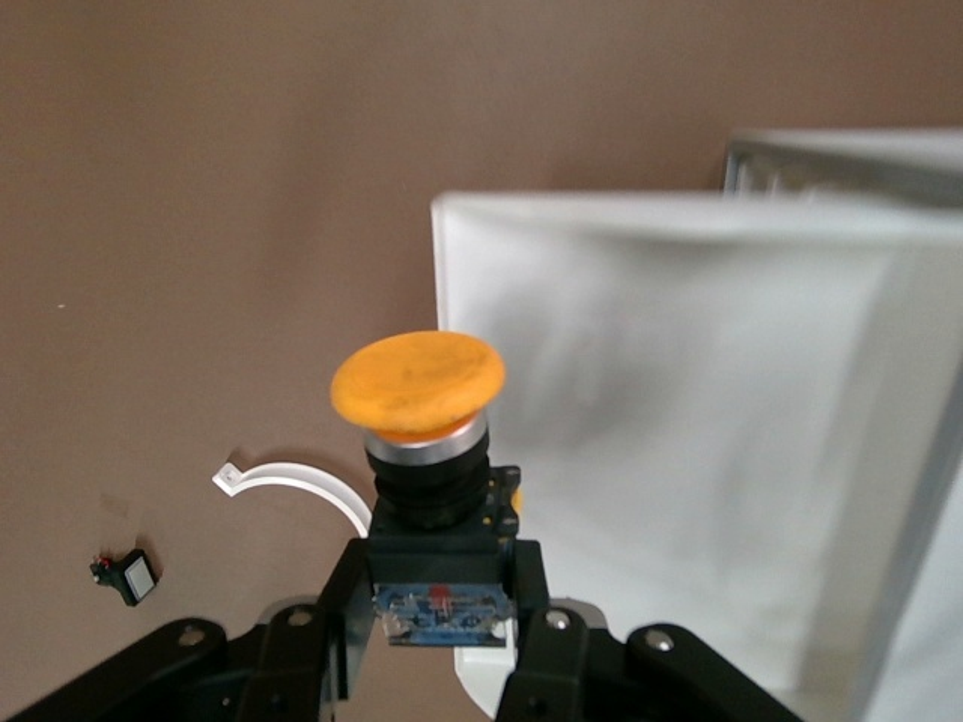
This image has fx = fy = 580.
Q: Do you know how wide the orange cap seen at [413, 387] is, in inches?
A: 1.6 inches
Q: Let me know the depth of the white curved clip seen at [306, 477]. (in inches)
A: 21.4 inches
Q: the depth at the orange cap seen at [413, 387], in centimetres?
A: 13.0 centimetres
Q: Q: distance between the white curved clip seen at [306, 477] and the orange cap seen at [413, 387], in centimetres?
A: 45.1 centimetres
